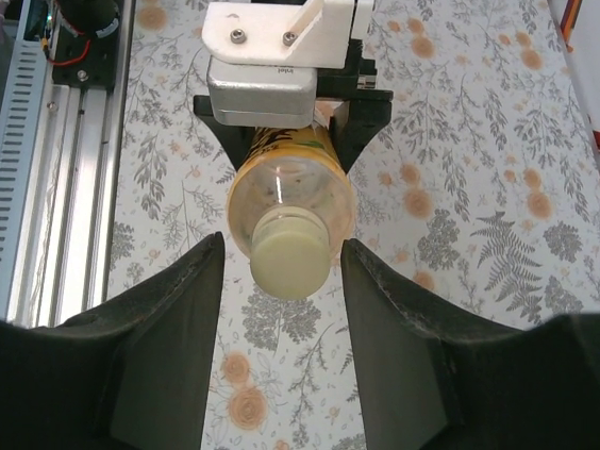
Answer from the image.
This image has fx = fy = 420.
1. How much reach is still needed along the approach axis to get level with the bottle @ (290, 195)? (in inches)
Approx. 1.4 in.
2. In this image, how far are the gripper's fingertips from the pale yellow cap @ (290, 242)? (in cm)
That's about 0.4 cm.
